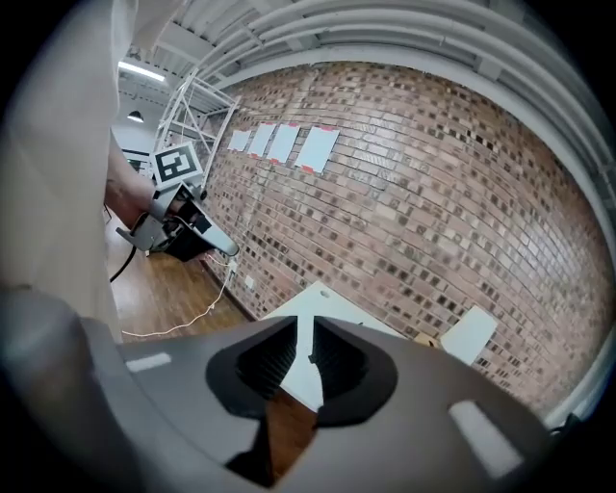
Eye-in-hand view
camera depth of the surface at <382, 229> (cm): 69.8
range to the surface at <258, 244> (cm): 108.8
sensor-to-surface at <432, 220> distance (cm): 57.9
